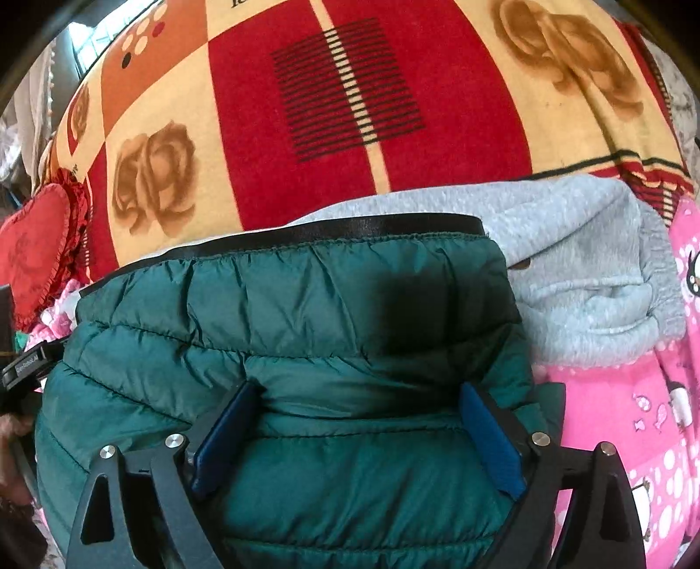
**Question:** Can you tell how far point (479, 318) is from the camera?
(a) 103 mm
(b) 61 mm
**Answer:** (a)

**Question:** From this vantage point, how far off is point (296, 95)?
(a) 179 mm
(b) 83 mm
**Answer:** (a)

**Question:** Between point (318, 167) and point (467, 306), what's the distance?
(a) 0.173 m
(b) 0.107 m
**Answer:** (a)

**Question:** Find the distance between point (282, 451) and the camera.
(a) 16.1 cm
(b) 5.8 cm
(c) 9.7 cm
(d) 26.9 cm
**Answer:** (c)

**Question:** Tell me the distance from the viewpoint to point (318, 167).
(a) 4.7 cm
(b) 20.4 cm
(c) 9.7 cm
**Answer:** (b)

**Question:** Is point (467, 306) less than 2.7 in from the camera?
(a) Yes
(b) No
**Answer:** (b)

